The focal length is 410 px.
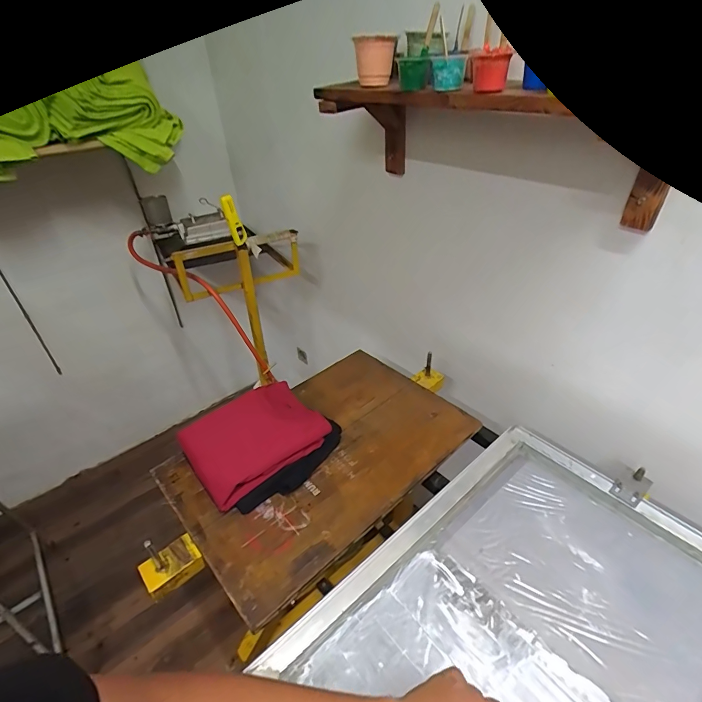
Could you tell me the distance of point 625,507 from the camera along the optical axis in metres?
0.733

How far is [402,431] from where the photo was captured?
0.916m

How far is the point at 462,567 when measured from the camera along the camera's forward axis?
675mm

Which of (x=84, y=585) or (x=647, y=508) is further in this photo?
(x=84, y=585)

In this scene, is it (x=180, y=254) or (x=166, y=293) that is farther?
(x=166, y=293)

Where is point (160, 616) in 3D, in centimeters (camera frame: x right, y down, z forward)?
(-65.9, 91.7, 142.3)

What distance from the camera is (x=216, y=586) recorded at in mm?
1492

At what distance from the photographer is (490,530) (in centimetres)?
72.5

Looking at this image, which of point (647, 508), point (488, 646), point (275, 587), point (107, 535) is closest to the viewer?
point (488, 646)

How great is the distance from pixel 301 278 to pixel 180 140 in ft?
2.165

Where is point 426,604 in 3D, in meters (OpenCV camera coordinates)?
(0.115, 0.386, 0.627)

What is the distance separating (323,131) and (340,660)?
4.117 feet

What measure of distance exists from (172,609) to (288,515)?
41.02 inches

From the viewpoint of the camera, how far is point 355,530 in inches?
28.88

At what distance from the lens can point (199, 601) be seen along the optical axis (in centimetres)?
146.0

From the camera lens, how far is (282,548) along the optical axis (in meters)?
0.707

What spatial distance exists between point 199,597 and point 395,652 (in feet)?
3.808

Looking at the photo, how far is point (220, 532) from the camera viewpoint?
2.422 ft

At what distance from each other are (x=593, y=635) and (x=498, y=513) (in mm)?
210

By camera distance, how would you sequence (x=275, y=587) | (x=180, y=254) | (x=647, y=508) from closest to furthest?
1. (x=275, y=587)
2. (x=647, y=508)
3. (x=180, y=254)

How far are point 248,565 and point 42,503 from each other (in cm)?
156.7

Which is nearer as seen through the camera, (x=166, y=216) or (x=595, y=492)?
(x=595, y=492)

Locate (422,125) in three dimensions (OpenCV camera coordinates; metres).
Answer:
(0.177, -0.564, 1.028)
